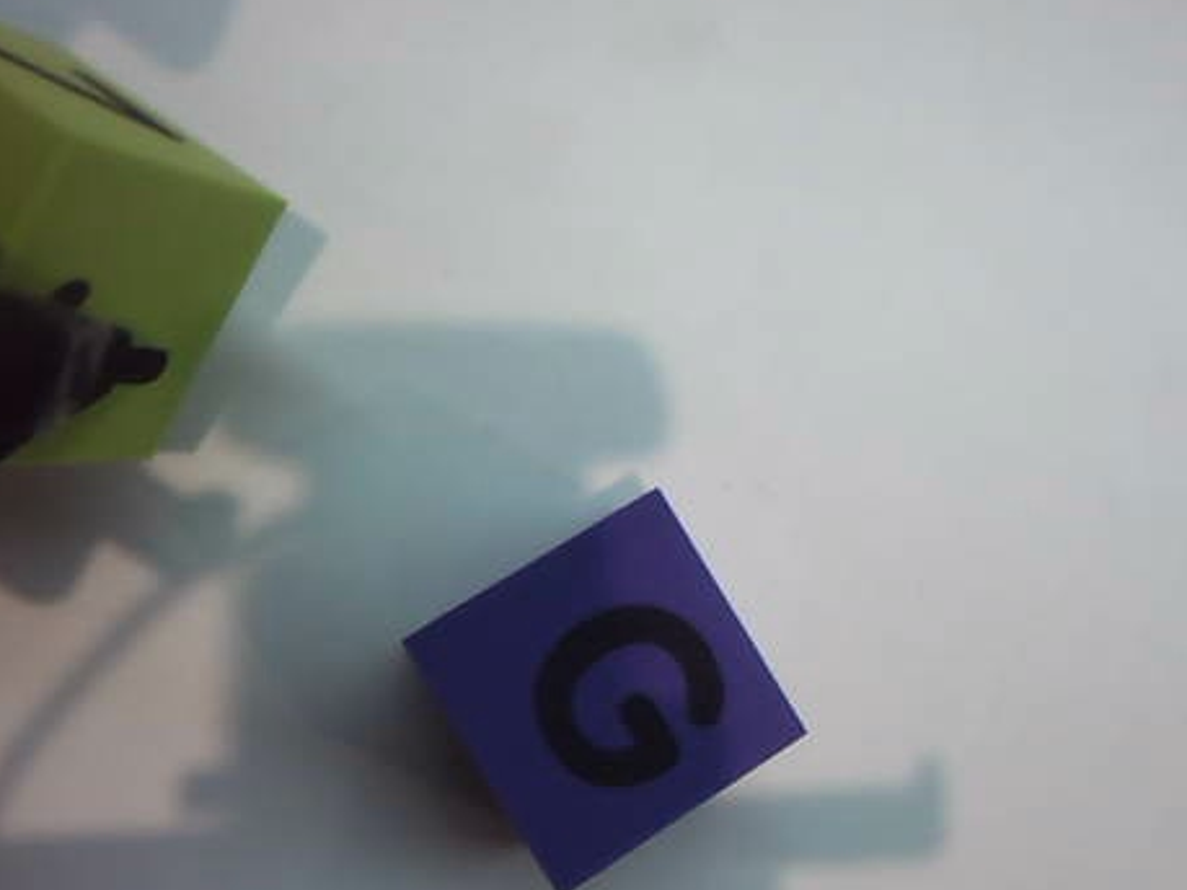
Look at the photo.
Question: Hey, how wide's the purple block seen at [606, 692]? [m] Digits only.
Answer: 0.049

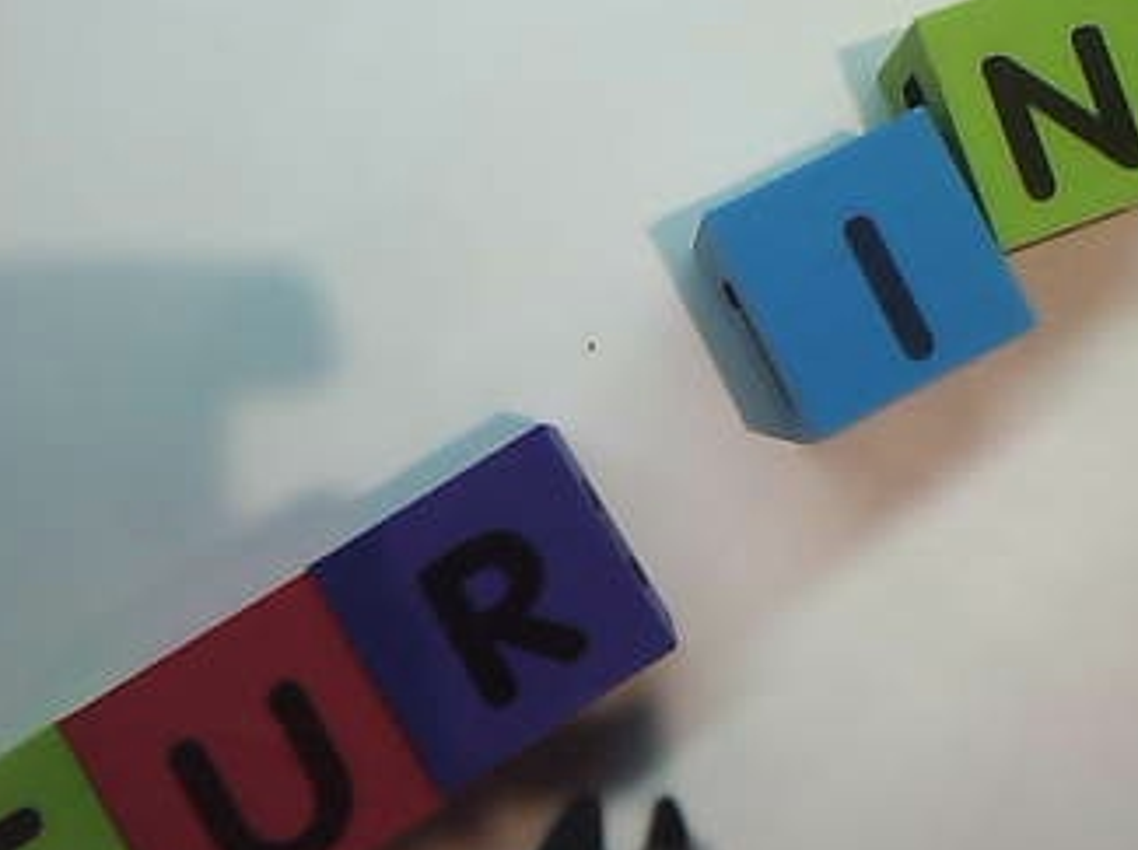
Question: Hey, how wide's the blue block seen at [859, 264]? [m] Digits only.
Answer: 0.051

